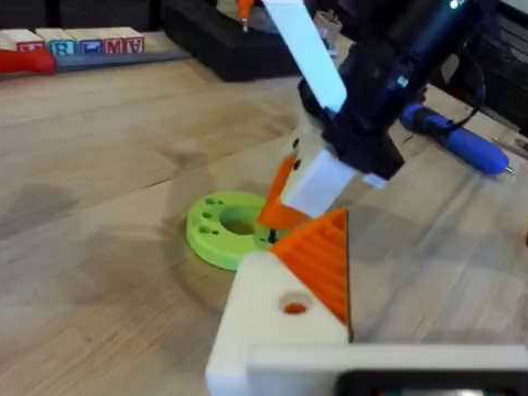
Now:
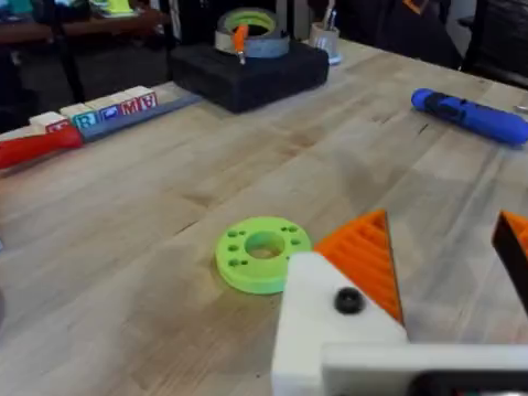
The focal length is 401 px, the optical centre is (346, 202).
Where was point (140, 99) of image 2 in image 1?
[126, 41]
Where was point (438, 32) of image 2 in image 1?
hidden
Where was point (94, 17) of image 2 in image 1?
out of view
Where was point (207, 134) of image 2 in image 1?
[193, 93]
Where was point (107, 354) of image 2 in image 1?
[51, 298]
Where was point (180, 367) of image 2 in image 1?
[131, 326]
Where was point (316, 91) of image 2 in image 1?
hidden
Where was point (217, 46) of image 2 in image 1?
[219, 8]
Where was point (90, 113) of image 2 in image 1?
[70, 41]
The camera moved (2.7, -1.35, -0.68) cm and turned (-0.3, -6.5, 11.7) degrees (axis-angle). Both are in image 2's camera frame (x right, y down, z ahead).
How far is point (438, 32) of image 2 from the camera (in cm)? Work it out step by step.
In image 1: hidden, so can't triangulate
Depth by eye ~ 196.0 cm
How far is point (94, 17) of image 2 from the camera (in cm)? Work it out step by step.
In image 1: out of view, so can't triangulate
Depth by eye ~ 131.3 cm
